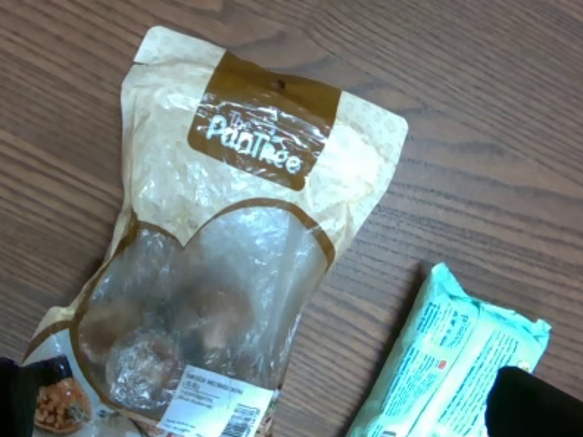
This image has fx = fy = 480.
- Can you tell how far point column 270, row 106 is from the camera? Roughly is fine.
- About 0.25 metres.
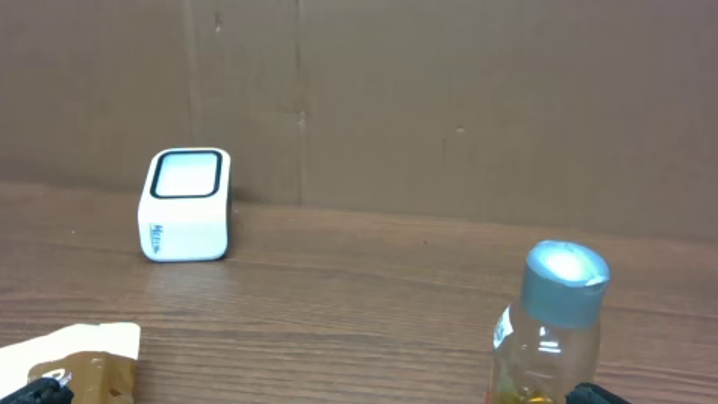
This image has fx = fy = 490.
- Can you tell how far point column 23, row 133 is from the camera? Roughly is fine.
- About 0.69 metres.
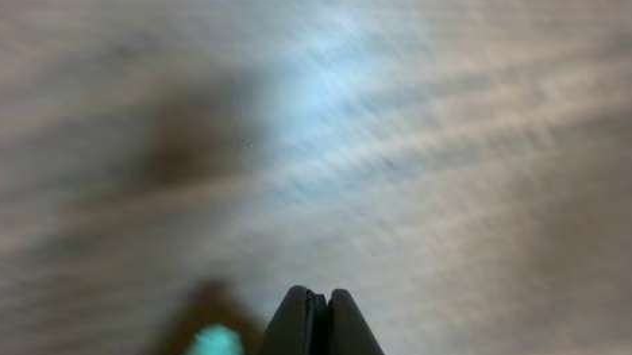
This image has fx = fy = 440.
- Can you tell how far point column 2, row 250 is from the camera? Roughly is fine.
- About 0.13 metres.
